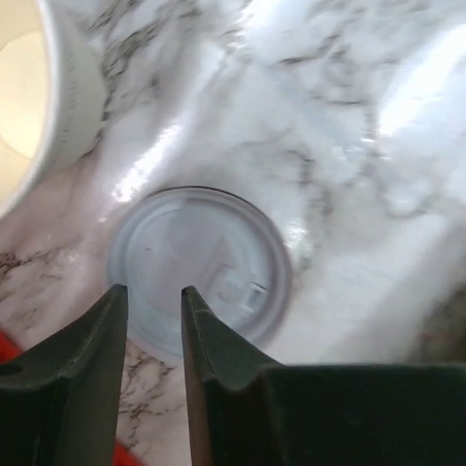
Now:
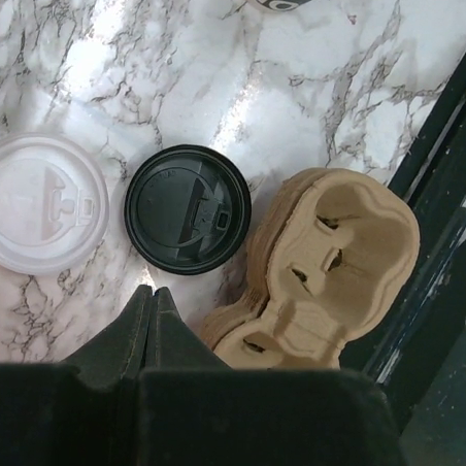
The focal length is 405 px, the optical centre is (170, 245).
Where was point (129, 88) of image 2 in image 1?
[344, 46]
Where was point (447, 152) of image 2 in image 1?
out of view
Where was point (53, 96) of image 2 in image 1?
[225, 52]
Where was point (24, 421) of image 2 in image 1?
on the gripper
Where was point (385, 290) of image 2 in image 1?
out of view
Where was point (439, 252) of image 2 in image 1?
out of view
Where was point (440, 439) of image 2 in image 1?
out of view
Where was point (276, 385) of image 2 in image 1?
on the gripper
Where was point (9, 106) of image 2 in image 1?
[164, 62]
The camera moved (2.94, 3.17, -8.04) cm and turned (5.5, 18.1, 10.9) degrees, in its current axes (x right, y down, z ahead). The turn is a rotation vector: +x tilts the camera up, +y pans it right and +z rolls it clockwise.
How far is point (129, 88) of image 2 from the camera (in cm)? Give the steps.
Match in image 1: (344, 46)
Lens distortion: small
With the camera's turn undone = (344, 46) rotated by (-5.5, -18.1, -10.9) degrees = (171, 89)
Parallax in x = 171 - 129 = 42 px
Pixels from centre = 171 - 170 = 1 px
Depth = (focal length * move right - pixels from centre * move ahead) / parallax = (405 * 2.94 - 1 * (-8.04)) / 42 = (1190.7 - (-8.04)) / 42 = 1198.74 / 42 = 28.5 cm
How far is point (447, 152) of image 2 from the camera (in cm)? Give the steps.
Match in image 1: out of view, so can't triangulate
Depth by eye ~ 36.2 cm
